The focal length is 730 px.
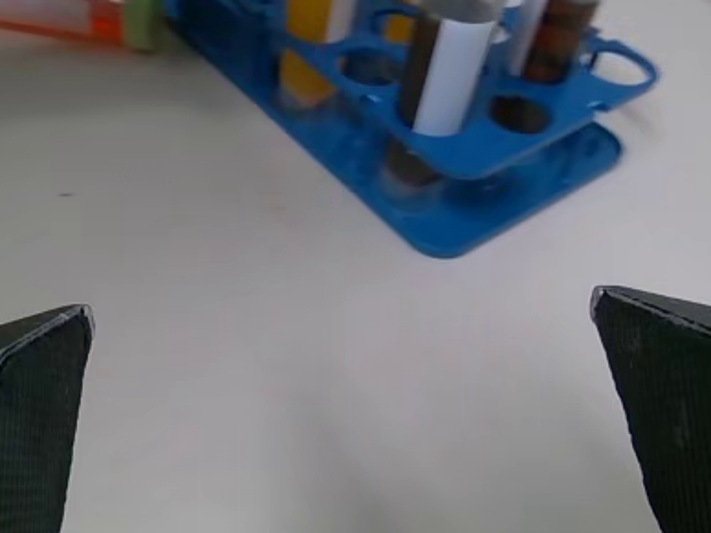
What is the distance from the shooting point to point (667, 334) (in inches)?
3.45

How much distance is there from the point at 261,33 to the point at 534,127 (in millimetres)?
124

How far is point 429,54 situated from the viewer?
0.849 ft

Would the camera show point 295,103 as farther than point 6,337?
Yes

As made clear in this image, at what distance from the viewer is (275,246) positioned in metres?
0.28

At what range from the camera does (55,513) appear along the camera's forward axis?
0.08 meters

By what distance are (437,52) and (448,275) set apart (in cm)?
8.4

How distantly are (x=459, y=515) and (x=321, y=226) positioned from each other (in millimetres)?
129

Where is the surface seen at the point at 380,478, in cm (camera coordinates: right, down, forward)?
(0.7, 6.3, 21.8)

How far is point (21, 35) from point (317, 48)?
15.7cm

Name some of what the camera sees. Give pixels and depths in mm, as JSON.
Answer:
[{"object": "red tube", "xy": [39, 2], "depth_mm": 331}]

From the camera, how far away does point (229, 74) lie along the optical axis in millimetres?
345

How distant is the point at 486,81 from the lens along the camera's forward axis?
0.30 m

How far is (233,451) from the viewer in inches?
8.50

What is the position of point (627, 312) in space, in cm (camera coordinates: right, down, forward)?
(3.4, 0.6, 9.7)

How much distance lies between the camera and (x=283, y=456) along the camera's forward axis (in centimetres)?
21.8

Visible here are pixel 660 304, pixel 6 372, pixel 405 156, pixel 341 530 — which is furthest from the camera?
pixel 405 156
